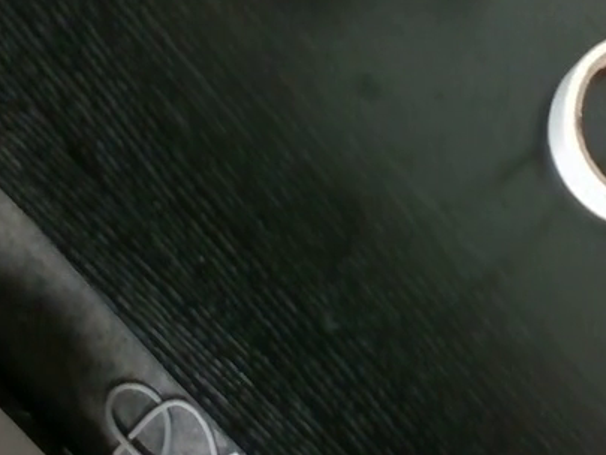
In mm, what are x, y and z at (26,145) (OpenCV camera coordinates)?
(-116, -34, 390)

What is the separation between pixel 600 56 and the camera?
1.351 feet

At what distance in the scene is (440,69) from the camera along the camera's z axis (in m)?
0.42

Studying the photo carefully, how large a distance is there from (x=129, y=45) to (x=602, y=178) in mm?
217

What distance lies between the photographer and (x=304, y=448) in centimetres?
38.1

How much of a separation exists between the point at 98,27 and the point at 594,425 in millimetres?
281

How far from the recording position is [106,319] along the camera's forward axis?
100.1 cm

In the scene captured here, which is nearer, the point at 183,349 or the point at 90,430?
the point at 183,349

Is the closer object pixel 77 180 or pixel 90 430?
pixel 77 180

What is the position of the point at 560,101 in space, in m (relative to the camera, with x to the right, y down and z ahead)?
(0.118, -0.058, 0.413)

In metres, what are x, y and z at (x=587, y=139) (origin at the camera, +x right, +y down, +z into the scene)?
(0.135, -0.042, 0.425)

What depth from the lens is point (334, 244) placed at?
0.40 m

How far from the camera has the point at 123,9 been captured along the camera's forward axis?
406mm

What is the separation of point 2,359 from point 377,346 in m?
0.69

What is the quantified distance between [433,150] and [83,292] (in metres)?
0.67

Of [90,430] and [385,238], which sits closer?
[385,238]

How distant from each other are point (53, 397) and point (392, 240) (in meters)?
0.68

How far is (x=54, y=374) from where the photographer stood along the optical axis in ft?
3.23

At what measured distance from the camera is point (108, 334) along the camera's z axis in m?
1.00

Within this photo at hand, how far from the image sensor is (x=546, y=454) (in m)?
0.39
